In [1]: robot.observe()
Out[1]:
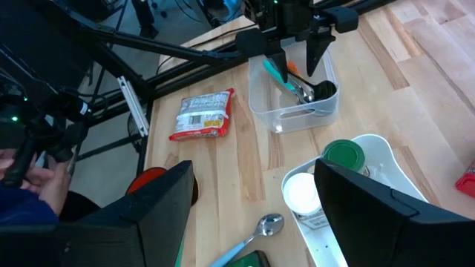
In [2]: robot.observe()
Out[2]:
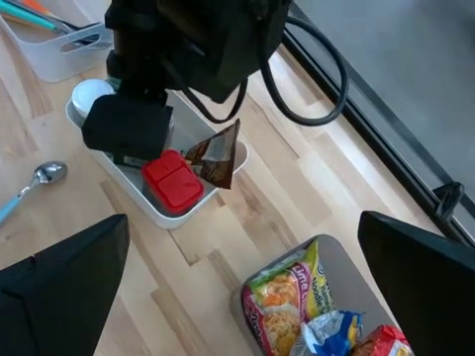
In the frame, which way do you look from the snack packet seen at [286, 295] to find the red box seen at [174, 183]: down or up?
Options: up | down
up
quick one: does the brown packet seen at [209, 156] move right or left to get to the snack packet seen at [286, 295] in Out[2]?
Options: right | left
right
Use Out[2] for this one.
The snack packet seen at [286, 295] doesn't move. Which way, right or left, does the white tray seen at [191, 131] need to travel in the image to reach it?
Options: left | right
right
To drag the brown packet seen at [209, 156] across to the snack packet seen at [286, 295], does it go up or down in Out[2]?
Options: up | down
down
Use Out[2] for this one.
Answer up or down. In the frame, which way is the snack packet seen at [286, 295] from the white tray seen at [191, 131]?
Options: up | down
down
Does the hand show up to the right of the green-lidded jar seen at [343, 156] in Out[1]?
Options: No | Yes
No
